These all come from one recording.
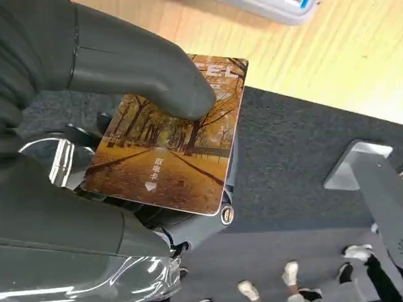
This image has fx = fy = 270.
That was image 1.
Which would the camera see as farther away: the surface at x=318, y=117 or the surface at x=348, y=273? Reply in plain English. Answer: That would be the surface at x=348, y=273.
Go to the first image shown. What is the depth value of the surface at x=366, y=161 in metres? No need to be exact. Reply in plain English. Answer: Maybe 1.4 m.
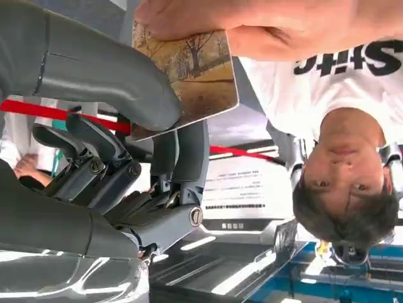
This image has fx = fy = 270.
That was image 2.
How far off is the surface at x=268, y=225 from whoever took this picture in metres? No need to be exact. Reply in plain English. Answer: Looks like 7.3 m.
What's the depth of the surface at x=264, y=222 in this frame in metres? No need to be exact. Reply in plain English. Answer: Looks like 7.3 m.
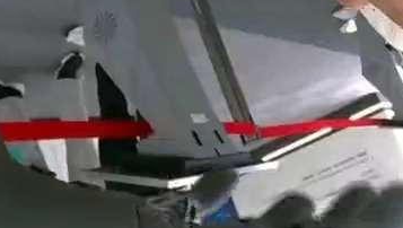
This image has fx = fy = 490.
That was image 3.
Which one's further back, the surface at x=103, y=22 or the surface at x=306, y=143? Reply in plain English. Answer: I'd go with the surface at x=306, y=143.
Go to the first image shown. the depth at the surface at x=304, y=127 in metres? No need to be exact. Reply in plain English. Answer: About 1.2 m.
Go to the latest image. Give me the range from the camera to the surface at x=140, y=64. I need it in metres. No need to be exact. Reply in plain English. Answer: About 1.4 m.
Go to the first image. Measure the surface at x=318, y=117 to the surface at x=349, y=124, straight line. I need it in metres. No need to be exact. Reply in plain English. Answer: They're about 0.2 m apart.
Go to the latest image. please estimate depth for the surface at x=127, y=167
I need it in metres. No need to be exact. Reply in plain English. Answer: 1.3 m, roughly.
